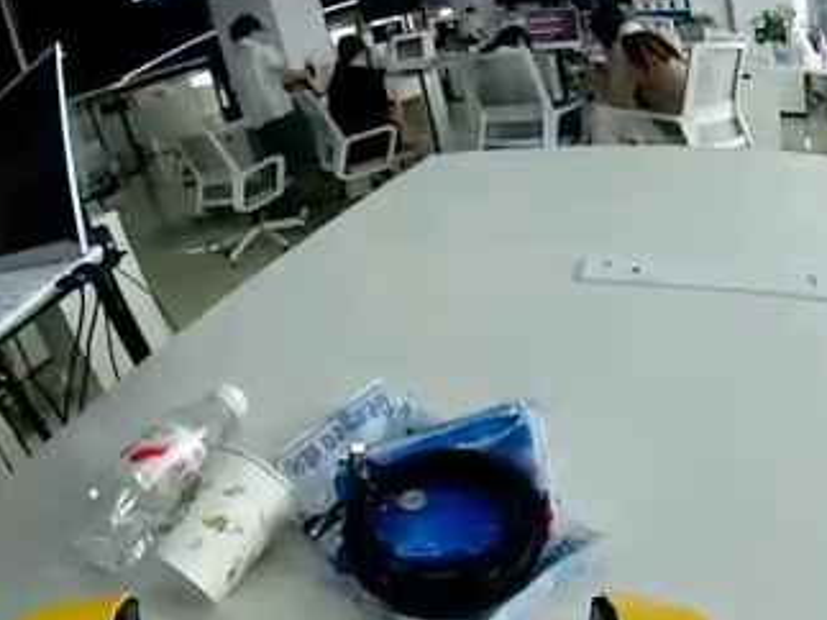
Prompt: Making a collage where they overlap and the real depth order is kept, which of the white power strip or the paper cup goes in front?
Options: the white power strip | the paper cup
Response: the paper cup

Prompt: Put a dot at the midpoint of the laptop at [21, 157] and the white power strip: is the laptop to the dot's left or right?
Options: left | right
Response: left

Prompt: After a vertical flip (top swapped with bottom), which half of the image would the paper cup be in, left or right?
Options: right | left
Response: left

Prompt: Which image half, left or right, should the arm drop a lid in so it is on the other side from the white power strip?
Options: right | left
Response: left

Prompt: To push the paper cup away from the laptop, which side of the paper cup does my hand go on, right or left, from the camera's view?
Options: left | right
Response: left

